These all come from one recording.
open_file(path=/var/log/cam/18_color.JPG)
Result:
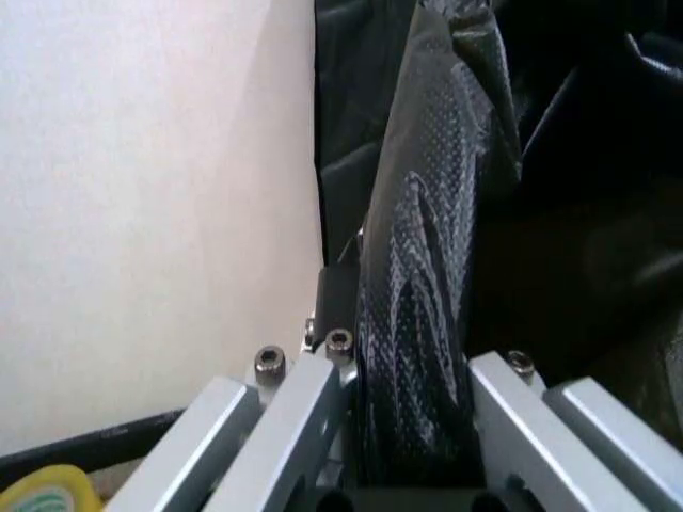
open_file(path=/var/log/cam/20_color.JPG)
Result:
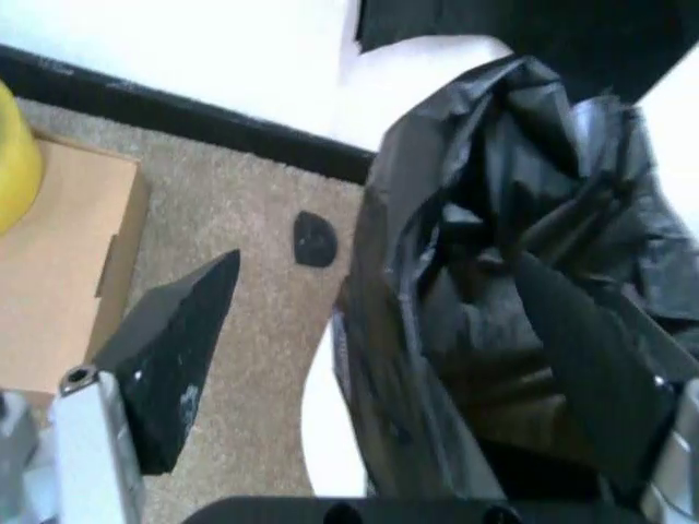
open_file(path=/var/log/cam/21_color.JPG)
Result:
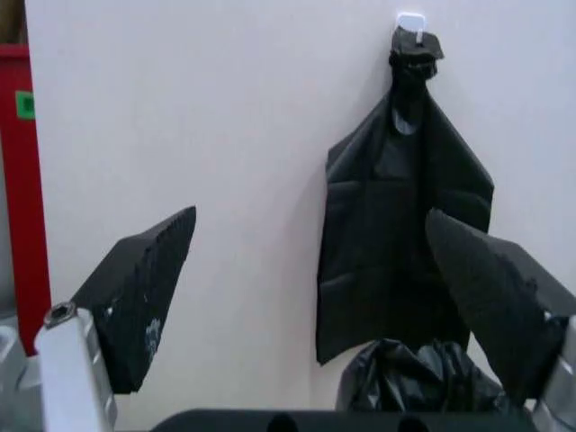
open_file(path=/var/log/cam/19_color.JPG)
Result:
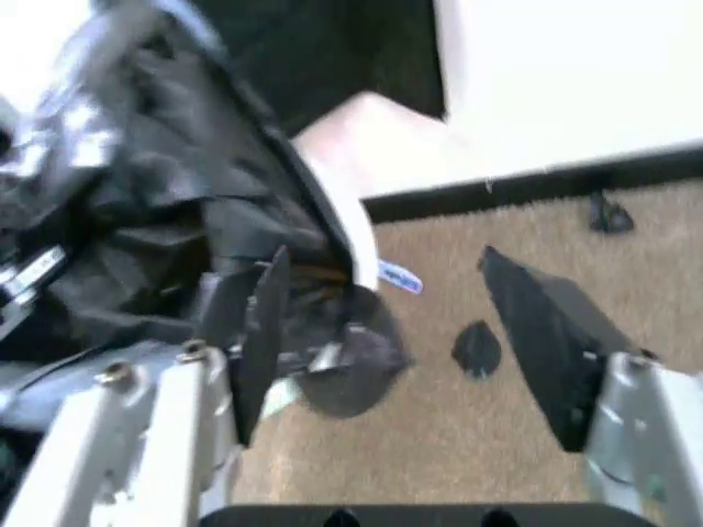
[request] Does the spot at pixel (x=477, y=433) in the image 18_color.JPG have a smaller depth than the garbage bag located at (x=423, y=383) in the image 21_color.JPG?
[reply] yes
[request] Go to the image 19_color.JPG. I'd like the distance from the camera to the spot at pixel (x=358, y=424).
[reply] ~52.5 cm
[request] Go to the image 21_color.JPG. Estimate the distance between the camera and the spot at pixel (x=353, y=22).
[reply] ~47.5 cm
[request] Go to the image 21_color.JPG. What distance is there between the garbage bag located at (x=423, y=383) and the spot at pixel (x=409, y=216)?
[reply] ~21.5 cm
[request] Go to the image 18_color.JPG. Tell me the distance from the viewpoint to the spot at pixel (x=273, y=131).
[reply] ~34.8 cm
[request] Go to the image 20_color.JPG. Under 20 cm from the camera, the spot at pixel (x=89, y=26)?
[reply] no
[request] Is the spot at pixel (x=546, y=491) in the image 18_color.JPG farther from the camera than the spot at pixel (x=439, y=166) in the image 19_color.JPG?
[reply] no
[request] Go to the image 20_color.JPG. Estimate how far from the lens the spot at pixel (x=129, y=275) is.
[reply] ~37.2 cm
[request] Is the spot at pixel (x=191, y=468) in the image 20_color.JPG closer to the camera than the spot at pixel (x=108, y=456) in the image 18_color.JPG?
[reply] yes
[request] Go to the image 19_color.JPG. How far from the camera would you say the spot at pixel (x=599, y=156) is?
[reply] ~46.4 cm
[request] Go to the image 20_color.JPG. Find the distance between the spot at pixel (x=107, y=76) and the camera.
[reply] ~40.1 cm
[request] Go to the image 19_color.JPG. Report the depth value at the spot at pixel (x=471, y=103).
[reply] ~46.1 cm
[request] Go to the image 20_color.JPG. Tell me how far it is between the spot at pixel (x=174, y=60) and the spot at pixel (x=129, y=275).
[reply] ~18.1 cm
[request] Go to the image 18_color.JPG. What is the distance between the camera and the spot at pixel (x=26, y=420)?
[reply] ~41.7 cm
